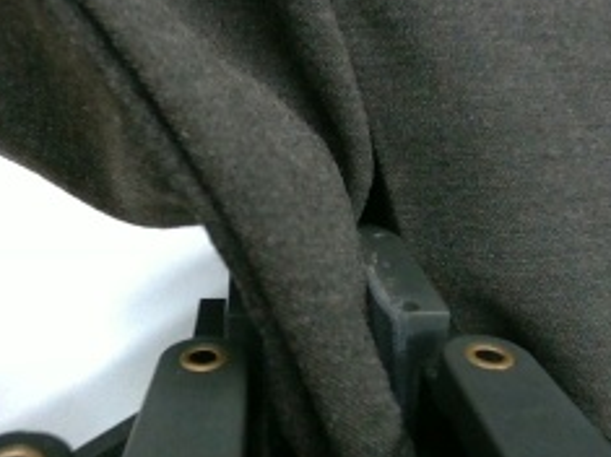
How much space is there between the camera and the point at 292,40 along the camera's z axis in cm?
8.3

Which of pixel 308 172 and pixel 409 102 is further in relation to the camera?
pixel 409 102

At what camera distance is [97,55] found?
0.202 feet

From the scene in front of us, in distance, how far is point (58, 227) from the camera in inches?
11.37

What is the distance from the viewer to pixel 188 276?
29.5 centimetres

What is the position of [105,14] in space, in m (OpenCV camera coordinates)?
(-0.022, -0.023, 0.060)

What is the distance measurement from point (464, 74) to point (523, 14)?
0.024 meters

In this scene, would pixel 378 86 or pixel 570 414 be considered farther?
pixel 378 86

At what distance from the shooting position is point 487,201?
0.101 m

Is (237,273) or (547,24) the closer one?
(237,273)

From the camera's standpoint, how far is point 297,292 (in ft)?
0.225

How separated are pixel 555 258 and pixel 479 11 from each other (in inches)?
1.83

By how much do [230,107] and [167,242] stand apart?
0.807 ft

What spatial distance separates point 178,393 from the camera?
0.215 feet

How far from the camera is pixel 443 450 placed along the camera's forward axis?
0.071 meters

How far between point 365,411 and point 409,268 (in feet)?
0.087

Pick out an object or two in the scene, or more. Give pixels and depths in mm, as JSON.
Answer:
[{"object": "cloth", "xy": [305, 307], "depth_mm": 69}]

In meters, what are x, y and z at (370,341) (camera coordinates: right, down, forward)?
(0.008, 0.015, 0.074)
